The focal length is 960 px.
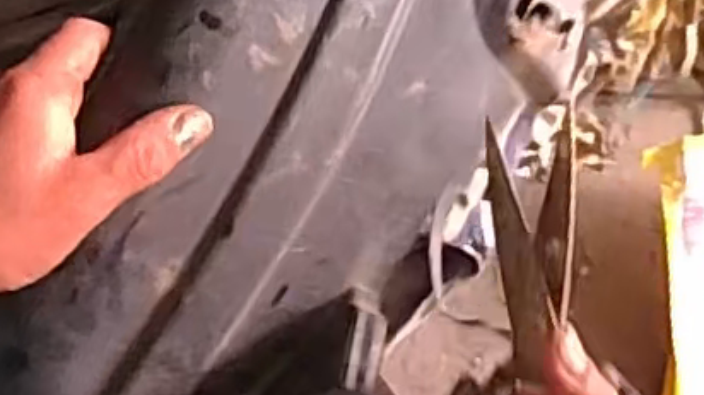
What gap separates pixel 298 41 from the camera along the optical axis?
447 mm

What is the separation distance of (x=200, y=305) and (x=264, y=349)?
0.044 meters

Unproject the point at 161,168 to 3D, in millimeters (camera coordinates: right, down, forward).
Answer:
(-83, -13, 412)

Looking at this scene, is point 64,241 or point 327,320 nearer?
point 64,241

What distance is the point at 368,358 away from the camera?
0.446 m

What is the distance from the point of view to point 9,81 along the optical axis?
15.72 inches

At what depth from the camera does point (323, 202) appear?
0.452 meters

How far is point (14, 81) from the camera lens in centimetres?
39.9

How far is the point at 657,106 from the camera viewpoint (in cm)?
89.9

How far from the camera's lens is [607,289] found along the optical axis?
0.877 metres

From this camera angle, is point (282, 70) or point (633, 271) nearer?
point (282, 70)

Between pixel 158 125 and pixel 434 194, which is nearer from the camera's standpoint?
pixel 158 125

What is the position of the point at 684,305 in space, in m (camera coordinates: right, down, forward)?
(0.270, 0.088, 0.846)

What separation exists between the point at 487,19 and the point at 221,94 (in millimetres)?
137

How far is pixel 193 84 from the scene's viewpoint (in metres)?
0.431

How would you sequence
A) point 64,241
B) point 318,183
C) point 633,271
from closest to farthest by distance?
point 64,241 → point 318,183 → point 633,271

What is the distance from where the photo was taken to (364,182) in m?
0.458

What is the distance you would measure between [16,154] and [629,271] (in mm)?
610

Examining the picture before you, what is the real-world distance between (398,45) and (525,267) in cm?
11.8

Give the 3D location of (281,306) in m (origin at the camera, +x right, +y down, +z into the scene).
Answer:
(-0.034, 0.052, 0.458)

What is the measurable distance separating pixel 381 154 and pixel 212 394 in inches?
5.68

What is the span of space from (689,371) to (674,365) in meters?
0.015

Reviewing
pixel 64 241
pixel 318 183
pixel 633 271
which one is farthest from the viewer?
pixel 633 271
